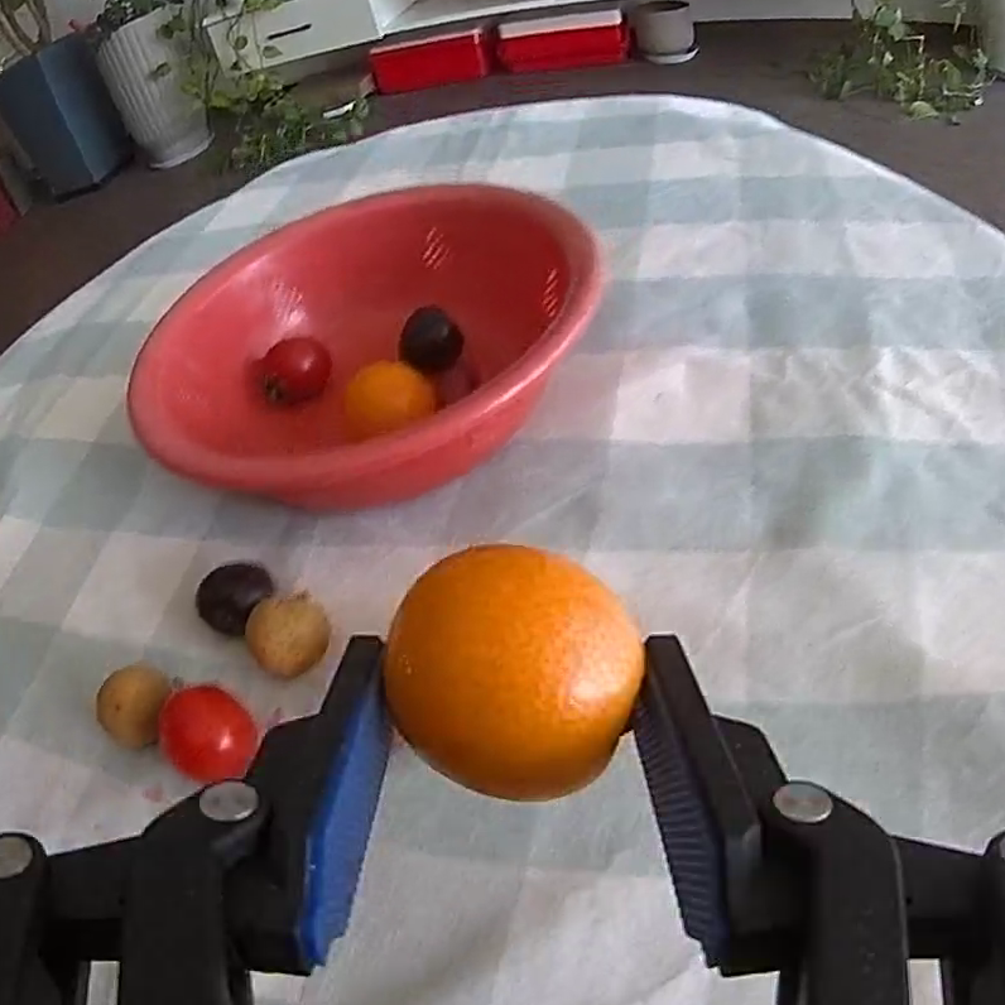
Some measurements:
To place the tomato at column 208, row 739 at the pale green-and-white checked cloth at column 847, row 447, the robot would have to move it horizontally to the right in the image.
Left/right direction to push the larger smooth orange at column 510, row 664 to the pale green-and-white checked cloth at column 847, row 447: right.
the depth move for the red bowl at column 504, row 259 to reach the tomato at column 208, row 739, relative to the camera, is closer
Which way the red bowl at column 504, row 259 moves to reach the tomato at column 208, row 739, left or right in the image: left.
